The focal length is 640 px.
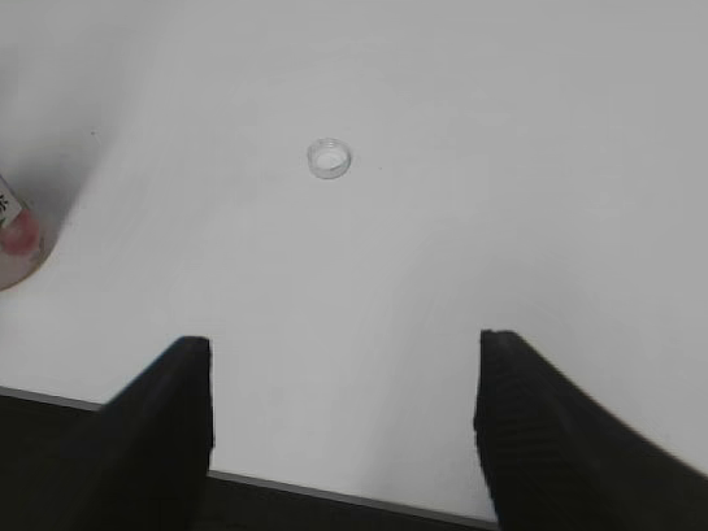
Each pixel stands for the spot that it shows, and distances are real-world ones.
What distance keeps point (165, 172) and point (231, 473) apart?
0.748 ft

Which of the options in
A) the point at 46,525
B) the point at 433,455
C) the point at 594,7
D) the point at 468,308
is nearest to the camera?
the point at 46,525

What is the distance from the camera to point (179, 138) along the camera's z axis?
1.592 ft

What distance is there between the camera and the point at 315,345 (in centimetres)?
38.7

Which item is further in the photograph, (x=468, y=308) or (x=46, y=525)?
(x=468, y=308)

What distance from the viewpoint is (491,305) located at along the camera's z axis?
39.7 centimetres

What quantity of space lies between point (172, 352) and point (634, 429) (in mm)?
315

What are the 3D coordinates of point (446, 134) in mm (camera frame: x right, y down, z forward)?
(70, -99, 478)

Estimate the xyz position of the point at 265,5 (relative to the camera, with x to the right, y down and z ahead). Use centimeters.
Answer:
(-8.0, -23.5, 57.2)

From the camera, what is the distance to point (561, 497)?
0.272ft

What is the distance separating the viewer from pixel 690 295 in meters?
0.396

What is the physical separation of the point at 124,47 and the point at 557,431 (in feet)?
1.820

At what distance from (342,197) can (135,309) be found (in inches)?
6.15

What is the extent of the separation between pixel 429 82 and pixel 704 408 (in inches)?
11.95

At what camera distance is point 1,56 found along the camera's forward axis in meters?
0.546

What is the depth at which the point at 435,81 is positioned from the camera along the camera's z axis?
510 mm

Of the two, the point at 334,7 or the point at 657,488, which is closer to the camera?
the point at 657,488

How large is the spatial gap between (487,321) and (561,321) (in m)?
0.044

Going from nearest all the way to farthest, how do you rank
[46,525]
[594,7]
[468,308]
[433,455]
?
1. [46,525]
2. [433,455]
3. [468,308]
4. [594,7]

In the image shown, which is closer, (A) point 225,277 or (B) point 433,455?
(B) point 433,455

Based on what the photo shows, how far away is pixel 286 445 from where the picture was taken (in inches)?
13.99

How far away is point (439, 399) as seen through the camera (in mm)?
366

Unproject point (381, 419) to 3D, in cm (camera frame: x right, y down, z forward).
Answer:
(1.5, 8.7, 36.1)
